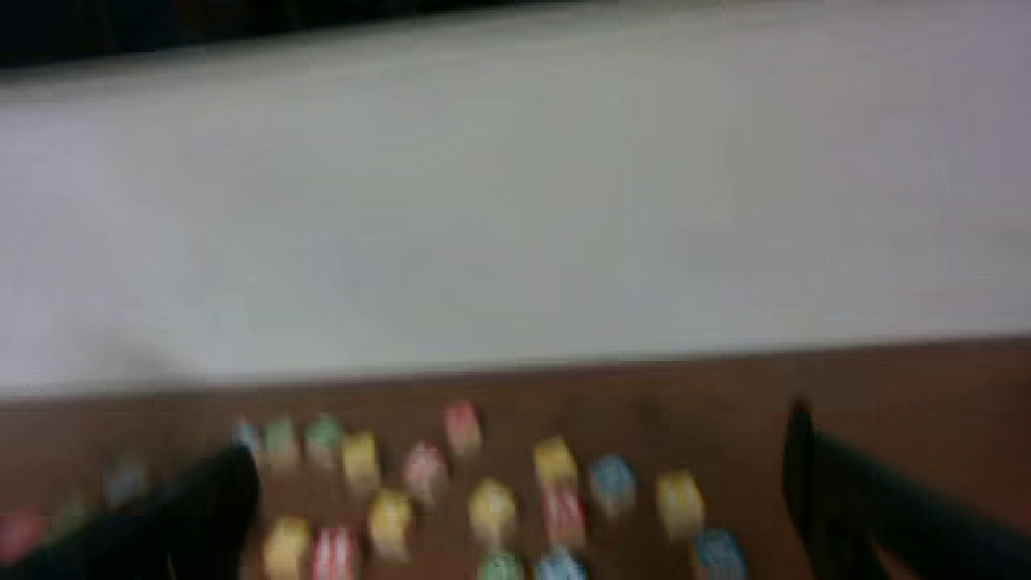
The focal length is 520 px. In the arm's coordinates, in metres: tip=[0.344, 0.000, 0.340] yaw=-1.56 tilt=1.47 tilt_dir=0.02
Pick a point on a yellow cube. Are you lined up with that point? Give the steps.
Yellow cube: at (682, 506)
Spot straight below the gripper: below the picture
Error right in the picture ≈ 0.102 m
Error up in the picture ≈ 0.224 m
Picture right, in the arm's axes = (cos(yaw), sin(yaw)) = (cos(-1.56), sin(-1.56)) = (0.011, -1.000)
Picture up, in the arm's axes = (-sin(yaw), cos(yaw)) = (1.000, 0.011)
Move = error right × picture right + error up × picture up = 0.102 × (0.011, -1.000) + 0.224 × (1.000, 0.011) = (0.225, -0.100) m
Target = tip + move = (0.344, 0.000) + (0.225, -0.100) = (0.569, -0.100) m
Length of the move = √(0.225² + (-0.100)²) = 0.246 m
Lined up (within 0.02 m)? 0.246 ≥ 0.02, so no
